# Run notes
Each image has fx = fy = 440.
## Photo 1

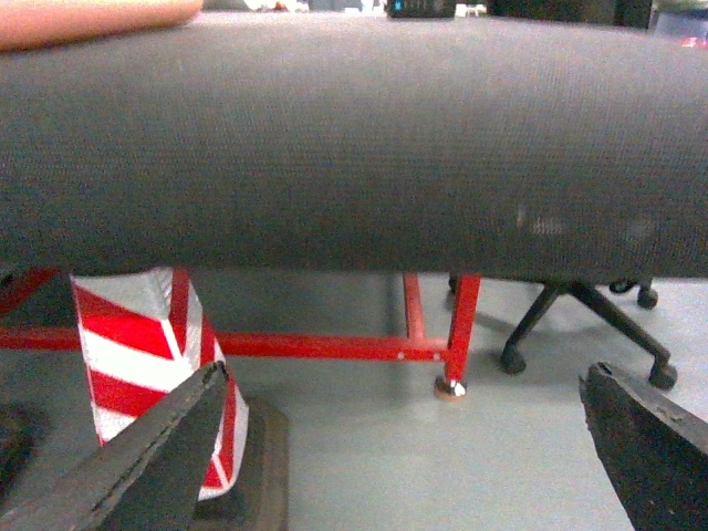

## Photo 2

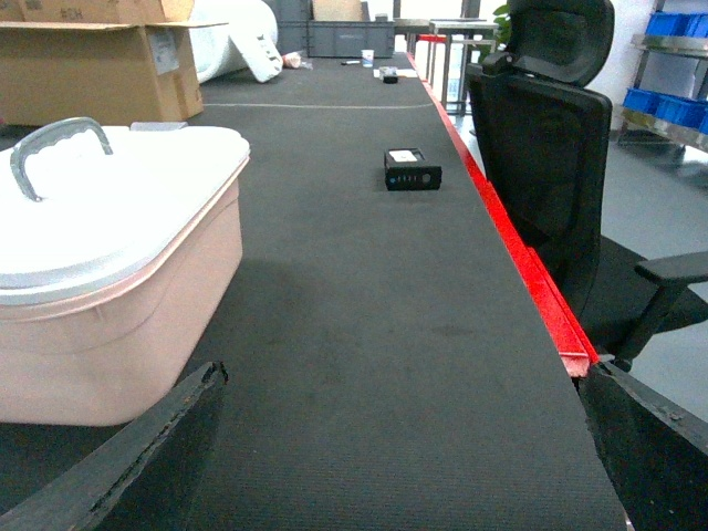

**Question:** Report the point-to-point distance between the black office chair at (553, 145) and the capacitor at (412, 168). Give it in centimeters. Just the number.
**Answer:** 31

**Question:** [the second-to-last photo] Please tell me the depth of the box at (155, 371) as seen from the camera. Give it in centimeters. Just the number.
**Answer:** 63

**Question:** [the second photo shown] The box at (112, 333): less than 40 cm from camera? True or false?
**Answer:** True.

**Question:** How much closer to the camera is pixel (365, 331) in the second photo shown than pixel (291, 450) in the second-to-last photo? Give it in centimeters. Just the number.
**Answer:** 51

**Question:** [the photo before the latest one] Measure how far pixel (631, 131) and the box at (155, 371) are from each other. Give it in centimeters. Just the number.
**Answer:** 64

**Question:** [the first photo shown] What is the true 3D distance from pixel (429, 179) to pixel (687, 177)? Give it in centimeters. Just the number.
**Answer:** 9

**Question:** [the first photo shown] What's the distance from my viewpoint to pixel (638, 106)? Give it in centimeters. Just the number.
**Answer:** 16

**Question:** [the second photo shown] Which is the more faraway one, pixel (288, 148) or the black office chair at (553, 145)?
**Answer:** pixel (288, 148)

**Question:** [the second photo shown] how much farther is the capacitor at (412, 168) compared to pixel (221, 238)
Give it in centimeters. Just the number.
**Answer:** 34

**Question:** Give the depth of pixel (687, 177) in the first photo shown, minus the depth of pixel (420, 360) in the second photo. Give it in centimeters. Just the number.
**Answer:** -26

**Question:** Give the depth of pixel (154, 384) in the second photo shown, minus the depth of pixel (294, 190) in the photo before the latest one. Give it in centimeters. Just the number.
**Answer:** 18

